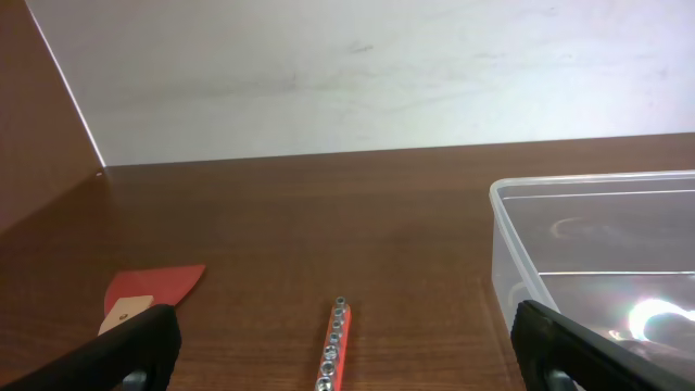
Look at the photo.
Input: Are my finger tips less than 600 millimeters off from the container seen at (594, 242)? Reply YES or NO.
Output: YES
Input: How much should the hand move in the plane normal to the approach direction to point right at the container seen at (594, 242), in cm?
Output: right 22.3 centimeters, down 10.4 centimeters
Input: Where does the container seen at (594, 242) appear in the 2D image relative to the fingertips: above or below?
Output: above
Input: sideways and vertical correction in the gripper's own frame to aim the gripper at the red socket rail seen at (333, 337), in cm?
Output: left 1.1 centimeters, down 14.6 centimeters
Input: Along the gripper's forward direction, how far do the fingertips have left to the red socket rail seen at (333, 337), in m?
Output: 0.127 meters
